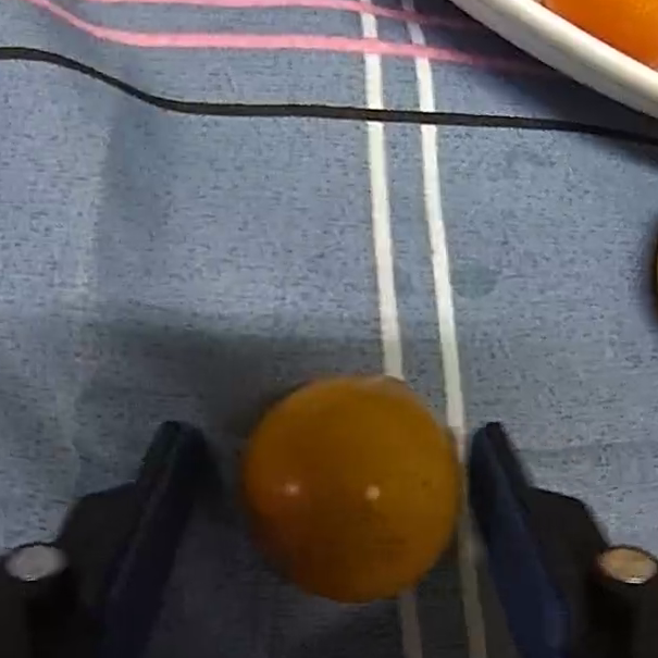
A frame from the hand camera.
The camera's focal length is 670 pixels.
depth reading for the orange fruit: 97 mm
width across the orange fruit: 37 mm
